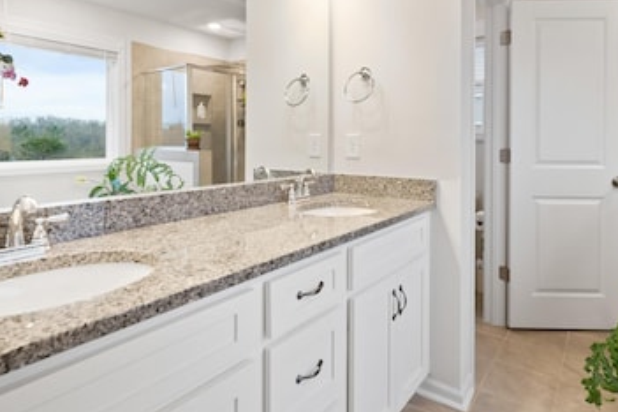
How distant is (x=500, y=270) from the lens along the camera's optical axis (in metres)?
2.72

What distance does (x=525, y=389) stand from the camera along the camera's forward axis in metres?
2.09

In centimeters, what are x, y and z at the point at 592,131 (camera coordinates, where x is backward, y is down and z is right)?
(-247, -46, 170)

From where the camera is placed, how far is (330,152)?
7.22 ft

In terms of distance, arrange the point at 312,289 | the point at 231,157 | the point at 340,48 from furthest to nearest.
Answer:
the point at 340,48 > the point at 231,157 > the point at 312,289

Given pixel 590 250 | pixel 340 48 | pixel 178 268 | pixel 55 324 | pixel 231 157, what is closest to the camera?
pixel 55 324

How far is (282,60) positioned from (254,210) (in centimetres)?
71

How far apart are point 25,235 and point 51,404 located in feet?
1.91

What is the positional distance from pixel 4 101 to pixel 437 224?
1.62 meters

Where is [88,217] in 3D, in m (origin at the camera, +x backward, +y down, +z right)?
(-1.26, 0.02, -0.62)

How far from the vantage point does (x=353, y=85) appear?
2073 mm

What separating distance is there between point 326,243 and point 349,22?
4.29 feet

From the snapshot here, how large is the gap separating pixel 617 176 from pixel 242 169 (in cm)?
221

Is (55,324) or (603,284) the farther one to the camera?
(603,284)

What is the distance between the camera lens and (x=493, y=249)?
8.94 ft

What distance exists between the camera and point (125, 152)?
4.38 feet

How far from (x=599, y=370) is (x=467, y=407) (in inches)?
23.7

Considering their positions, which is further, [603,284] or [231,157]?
[603,284]

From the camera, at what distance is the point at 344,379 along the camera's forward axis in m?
1.40

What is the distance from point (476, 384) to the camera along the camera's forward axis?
2.14 metres

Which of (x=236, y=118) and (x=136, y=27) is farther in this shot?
(x=236, y=118)

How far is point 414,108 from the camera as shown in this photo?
6.24 feet

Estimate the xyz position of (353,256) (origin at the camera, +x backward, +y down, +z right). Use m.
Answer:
(-1.37, 0.14, 0.14)
